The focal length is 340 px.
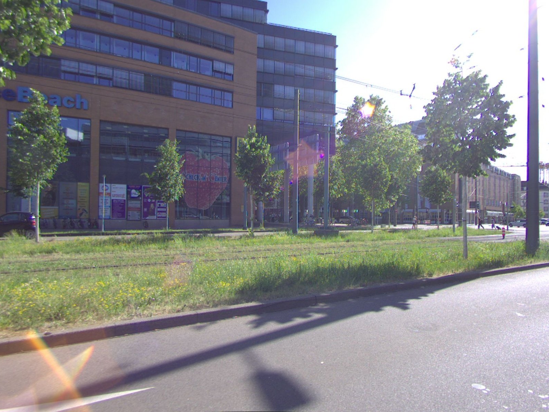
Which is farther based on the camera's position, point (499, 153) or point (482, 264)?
point (499, 153)

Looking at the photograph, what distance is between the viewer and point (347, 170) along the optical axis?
177 ft

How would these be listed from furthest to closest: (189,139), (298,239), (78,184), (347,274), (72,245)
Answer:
(189,139)
(78,184)
(298,239)
(72,245)
(347,274)

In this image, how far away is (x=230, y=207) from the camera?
4028 centimetres

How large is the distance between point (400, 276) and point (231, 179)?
112 feet

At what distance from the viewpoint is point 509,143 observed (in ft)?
33.0

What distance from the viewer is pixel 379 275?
714 centimetres

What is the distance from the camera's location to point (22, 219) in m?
18.2

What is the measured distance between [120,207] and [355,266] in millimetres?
31927

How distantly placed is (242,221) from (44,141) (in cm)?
2106

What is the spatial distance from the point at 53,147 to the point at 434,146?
15517 millimetres

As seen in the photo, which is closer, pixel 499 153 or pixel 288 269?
pixel 288 269

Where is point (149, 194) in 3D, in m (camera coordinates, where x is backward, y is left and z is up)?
(-35.40, 13.39, 1.23)

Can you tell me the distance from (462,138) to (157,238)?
497 inches

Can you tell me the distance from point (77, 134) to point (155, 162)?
12500 millimetres

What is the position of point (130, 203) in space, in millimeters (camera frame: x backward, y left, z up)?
(-34487, 15068, 247)

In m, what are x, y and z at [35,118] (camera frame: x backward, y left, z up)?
(-14.31, 10.48, 3.70)

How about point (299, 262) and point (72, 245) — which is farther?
point (72, 245)

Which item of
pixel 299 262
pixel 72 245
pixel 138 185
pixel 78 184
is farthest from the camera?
pixel 138 185

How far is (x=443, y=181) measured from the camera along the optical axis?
34174mm

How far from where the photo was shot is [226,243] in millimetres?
16177

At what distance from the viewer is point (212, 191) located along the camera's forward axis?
39.2m

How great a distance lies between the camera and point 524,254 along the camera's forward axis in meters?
11.3
